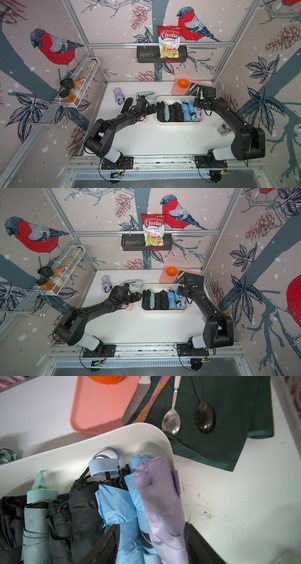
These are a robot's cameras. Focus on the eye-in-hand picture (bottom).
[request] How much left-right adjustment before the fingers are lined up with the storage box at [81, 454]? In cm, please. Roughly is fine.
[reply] Left by 14 centimetres.
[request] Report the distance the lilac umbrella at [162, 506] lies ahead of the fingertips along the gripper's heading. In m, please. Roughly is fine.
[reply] 0.03 metres.
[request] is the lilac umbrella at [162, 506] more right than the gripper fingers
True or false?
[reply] True.
